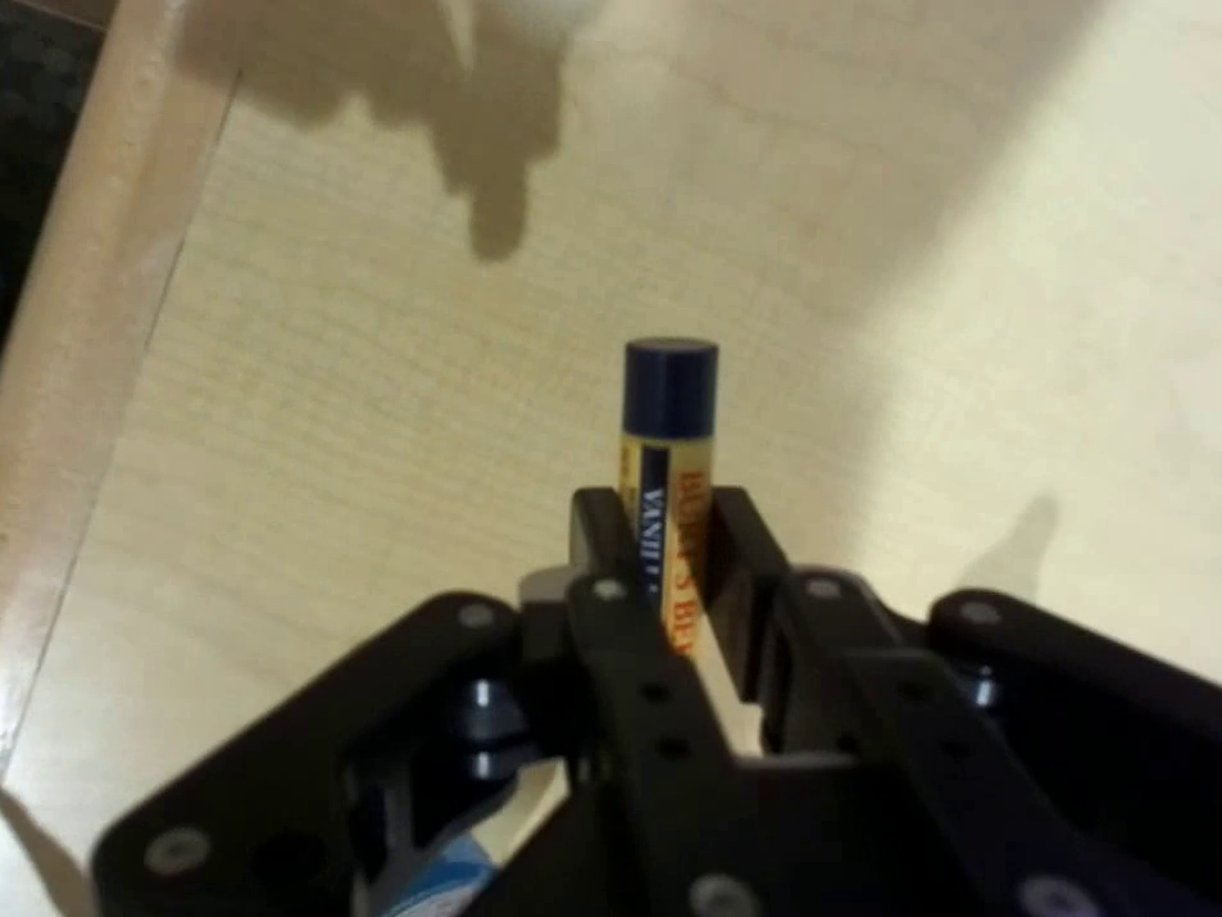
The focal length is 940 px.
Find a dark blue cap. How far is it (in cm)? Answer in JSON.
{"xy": [672, 363], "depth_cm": 15.2}
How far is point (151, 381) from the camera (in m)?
0.22
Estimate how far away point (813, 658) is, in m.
0.12
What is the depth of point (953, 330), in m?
0.35
